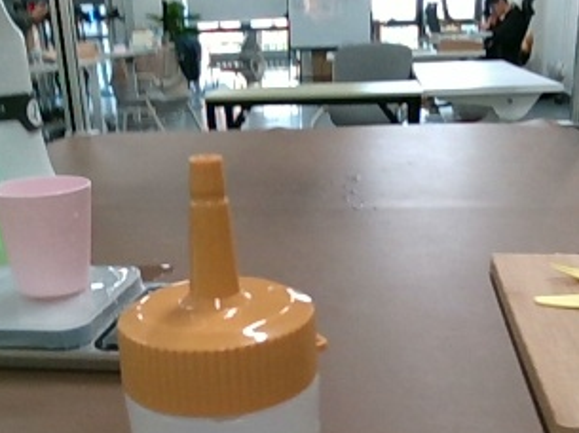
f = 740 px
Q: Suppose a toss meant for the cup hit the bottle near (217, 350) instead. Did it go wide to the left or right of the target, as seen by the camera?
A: right
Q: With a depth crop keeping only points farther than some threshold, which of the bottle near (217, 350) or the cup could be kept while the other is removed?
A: the cup
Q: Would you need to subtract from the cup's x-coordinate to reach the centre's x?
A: no
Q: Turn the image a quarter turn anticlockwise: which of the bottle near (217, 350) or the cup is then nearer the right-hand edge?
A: the bottle
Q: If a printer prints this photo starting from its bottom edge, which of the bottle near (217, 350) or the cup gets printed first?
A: the bottle
